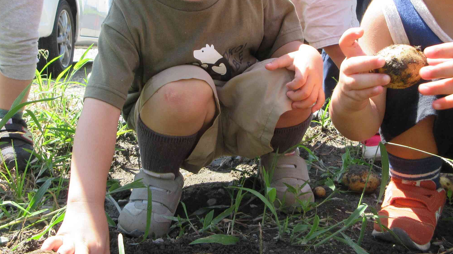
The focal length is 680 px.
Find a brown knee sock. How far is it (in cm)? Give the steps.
Location: (163, 149)
Endpoints: (139, 144), (188, 155)
Size in pixels = √((188 − 139)² + (155 − 144)²) = 50 px
Actual size ≈ 6.1 cm
Distance = focal length × actual size / size in pixels = 680 × 6.1 / 50 = 83.0 cm
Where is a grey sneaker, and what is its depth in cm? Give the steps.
Location: (159, 204)
Endpoints: (129, 235), (173, 174)
Size in pixels = √((173 − 129)² + (235 − 174)²) = 75 px
Actual size ≈ 8.7 cm
Distance = focal length × actual size / size in pixels = 680 × 8.7 / 75 = 78.9 cm
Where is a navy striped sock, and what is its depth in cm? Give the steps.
Location: (415, 169)
Endpoints: (389, 166), (439, 171)
Size in pixels = √((439 − 389)² + (171 − 166)²) = 50 px
Actual size ≈ 6.0 cm
Distance = focal length × actual size / size in pixels = 680 × 6.0 / 50 = 81.6 cm
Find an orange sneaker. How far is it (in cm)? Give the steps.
Location: (410, 212)
Endpoints: (390, 239), (432, 181)
Size in pixels = √((432 − 390)² + (239 − 181)²) = 72 px
Actual size ≈ 8.0 cm
Distance = focal length × actual size / size in pixels = 680 × 8.0 / 72 = 75.6 cm
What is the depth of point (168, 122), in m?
0.78
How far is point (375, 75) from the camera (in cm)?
68.7
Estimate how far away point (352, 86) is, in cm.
69.9
